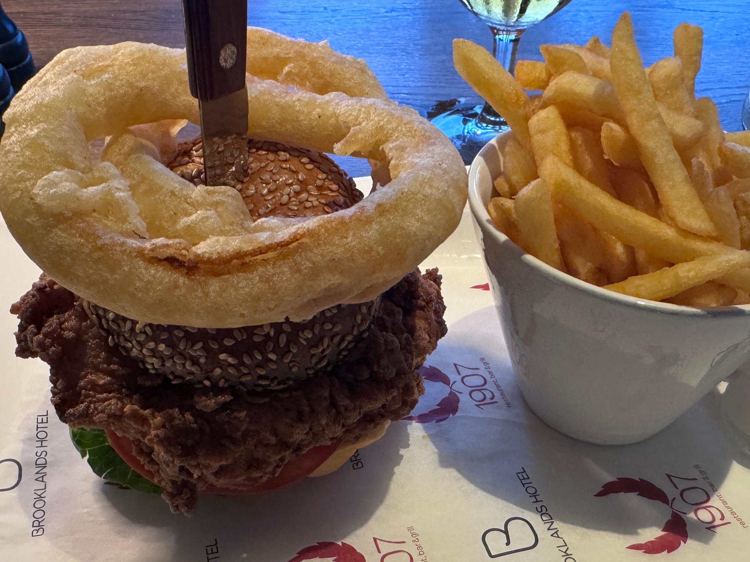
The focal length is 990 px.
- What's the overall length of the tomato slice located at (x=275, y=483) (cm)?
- That's around 6.3 cm.
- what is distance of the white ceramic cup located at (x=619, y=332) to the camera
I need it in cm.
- The white ceramic cup located at (x=619, y=332) sits about 30.0 cm away.
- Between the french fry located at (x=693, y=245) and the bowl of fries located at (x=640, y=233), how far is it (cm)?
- Estimated: 1.5 cm.
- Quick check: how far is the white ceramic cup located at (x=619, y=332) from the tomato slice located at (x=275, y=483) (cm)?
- About 11.5 cm, straight-line.
